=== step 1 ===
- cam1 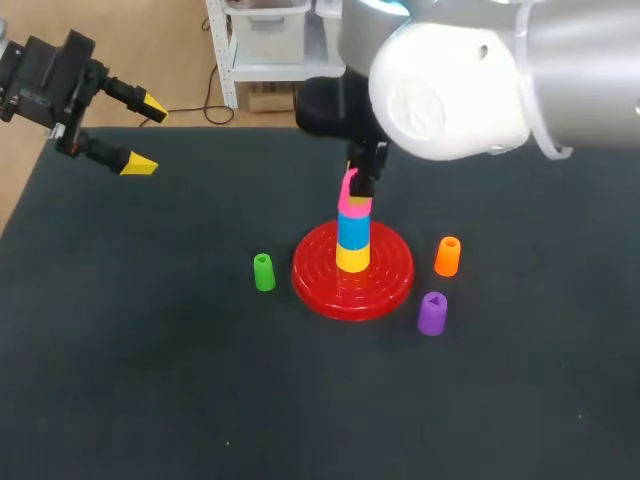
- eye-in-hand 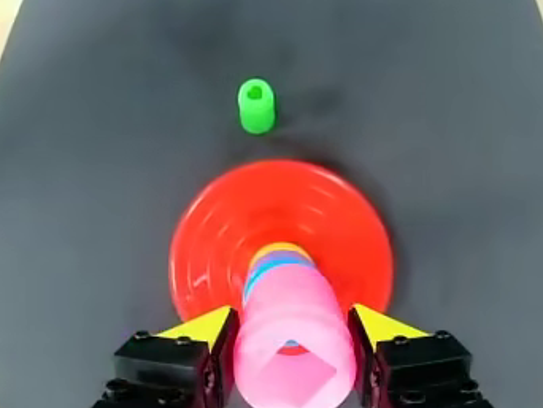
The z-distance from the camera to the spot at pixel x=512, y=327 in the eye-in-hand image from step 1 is 25.3 cm.
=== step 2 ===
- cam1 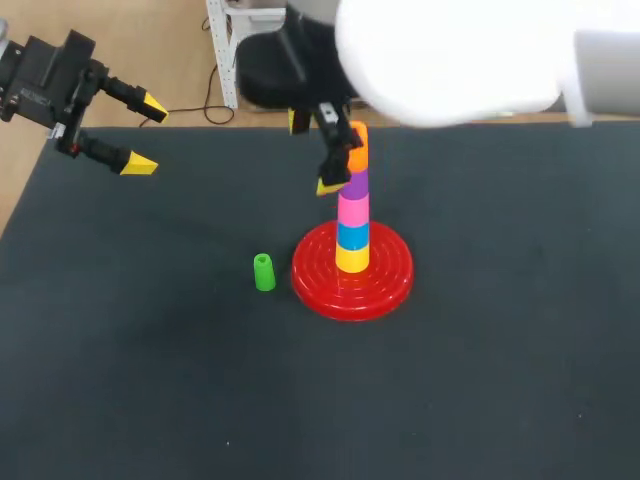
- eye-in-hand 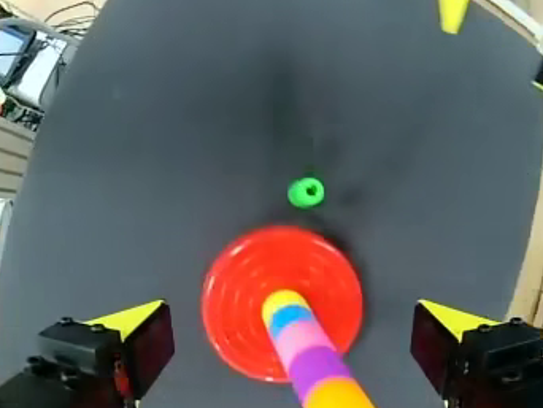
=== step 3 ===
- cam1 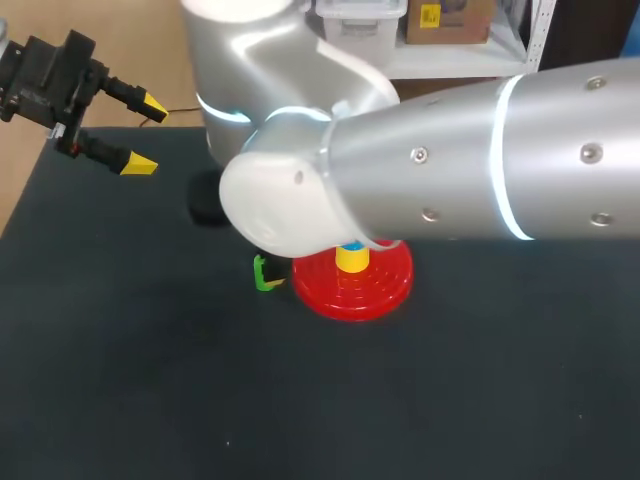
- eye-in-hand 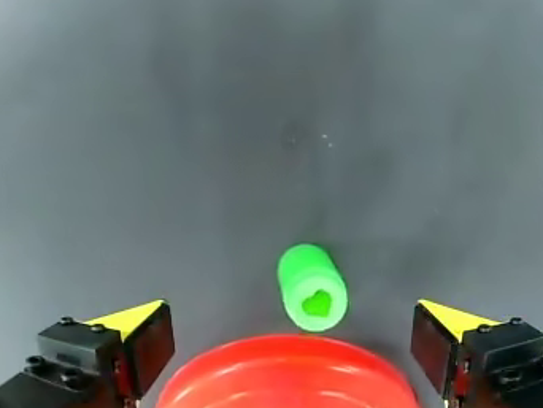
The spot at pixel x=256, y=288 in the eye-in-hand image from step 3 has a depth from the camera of 17.2 cm.
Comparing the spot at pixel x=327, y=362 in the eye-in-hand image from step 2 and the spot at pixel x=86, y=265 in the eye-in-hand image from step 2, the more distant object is the spot at pixel x=86, y=265 in the eye-in-hand image from step 2.
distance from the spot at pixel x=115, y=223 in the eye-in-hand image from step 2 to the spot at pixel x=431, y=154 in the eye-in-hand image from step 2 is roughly 37.8 cm
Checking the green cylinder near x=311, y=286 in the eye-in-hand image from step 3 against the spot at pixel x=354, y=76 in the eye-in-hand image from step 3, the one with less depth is the green cylinder near x=311, y=286 in the eye-in-hand image from step 3.
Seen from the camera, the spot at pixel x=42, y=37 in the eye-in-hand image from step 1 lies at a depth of 28.3 cm.
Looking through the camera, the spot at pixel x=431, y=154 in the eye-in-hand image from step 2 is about 37.5 cm away.
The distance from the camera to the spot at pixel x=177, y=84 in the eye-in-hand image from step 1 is 27.5 cm.
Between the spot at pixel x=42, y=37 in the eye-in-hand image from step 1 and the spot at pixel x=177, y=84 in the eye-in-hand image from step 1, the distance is 20.2 cm.
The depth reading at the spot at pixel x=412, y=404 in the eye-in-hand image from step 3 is 15.3 cm.
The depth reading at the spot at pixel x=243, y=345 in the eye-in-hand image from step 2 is 32.7 cm.
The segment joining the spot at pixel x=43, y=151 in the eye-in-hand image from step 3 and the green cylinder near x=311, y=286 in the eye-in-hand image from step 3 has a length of 17.8 cm.
